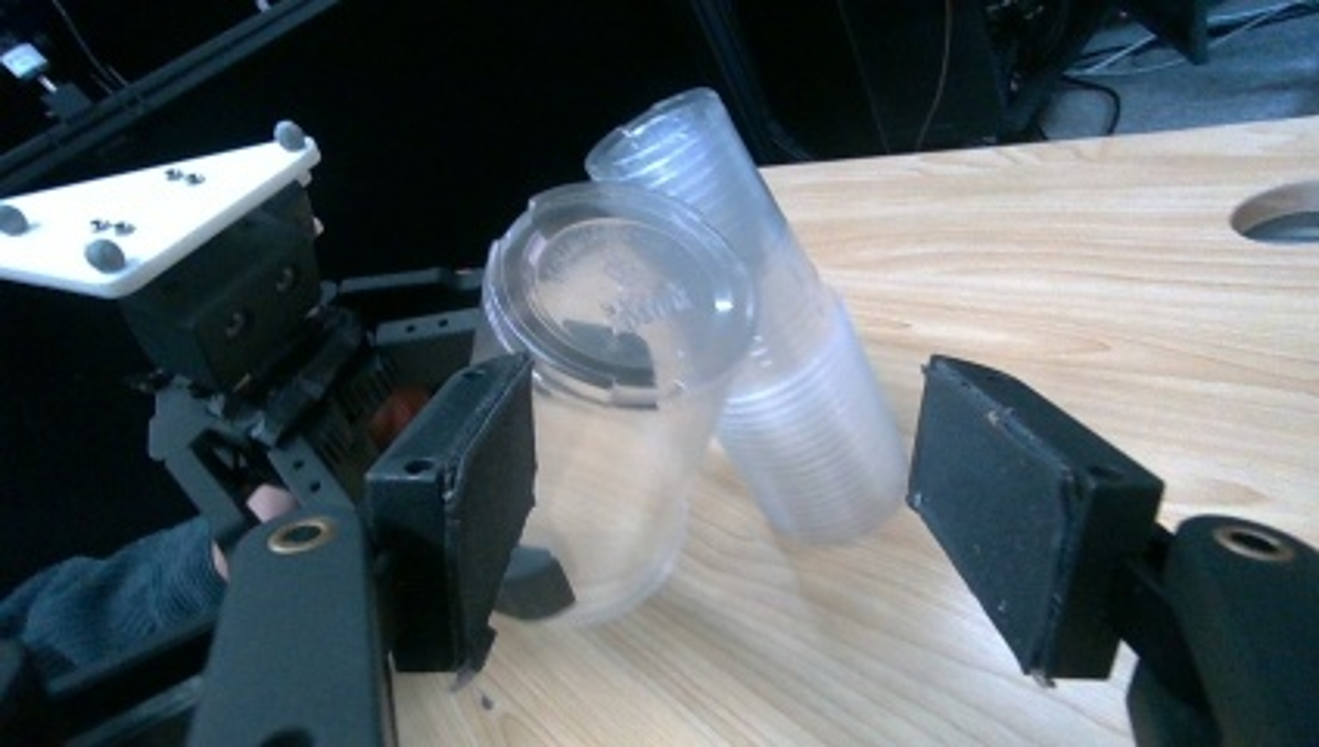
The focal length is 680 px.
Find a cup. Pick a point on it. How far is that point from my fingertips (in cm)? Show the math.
Where the fingertips would meet: pixel (711, 412), depth ≈ 11.2 cm
Cup: pixel (617, 294), depth ≈ 12.6 cm
Ahead = object depth - fingertip depth = 12.6 - 11.2 = 1.4 cm
Right of the fingertips ≈ -1.6 cm
Down from the fingertips ≈ -2.1 cm
Total distance = √(ahead² + right² + down²) = √(1.4² + (-1.6)² + (-2.1)²) = 3.0 cm
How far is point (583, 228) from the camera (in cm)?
13.0
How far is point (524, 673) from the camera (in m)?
0.32
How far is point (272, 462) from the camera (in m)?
0.18
